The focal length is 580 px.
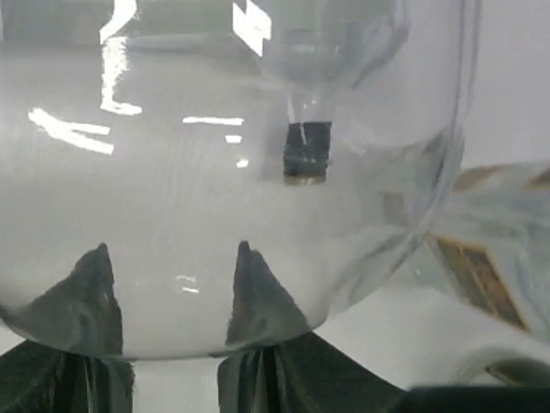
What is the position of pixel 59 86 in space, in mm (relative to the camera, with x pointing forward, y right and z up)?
(369, -142, 80)

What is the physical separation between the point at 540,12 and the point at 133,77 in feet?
0.88

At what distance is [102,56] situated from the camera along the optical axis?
0.38m

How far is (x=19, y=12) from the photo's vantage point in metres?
0.37

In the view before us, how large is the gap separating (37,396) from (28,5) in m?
0.36

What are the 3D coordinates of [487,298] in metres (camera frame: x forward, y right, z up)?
(0.287, 0.100, -0.044)

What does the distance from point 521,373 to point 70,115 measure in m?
0.32

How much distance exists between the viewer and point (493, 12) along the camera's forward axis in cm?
39.2

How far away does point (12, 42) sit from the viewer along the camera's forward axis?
367 mm

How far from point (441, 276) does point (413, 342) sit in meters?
0.07

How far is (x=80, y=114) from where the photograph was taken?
0.37 m

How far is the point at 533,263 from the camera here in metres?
0.24

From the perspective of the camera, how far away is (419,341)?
393 mm

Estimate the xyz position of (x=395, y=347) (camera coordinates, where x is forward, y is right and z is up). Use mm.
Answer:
(391, 78, -93)

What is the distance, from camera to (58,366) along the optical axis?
0.282 ft

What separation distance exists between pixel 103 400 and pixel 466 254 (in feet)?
0.67

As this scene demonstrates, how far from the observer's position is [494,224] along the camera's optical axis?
0.839 feet

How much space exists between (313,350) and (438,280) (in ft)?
0.88
